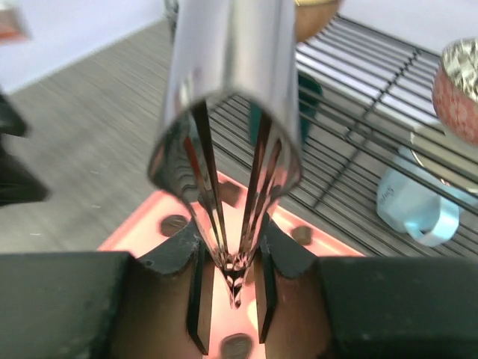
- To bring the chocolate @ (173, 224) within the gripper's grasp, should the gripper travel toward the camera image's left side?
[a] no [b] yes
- [b] yes
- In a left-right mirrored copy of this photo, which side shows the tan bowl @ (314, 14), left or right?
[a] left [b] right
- [a] left
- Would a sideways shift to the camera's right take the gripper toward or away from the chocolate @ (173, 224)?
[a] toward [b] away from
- [b] away from
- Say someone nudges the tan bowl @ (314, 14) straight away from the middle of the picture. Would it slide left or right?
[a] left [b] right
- [b] right
